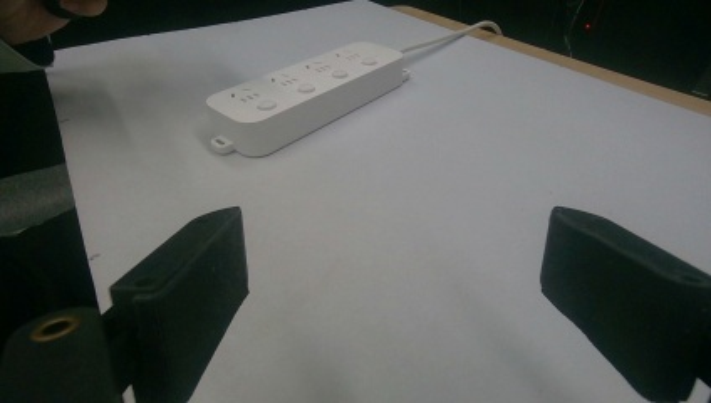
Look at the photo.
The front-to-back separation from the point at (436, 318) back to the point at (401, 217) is 2.2 inches.
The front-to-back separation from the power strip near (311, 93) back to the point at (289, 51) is 6.4 inches.
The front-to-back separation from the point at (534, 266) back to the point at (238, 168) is 2.6 inches.
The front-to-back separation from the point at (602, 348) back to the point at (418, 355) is 3.4 inches.
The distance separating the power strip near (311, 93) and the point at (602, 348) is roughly 10.7 inches.
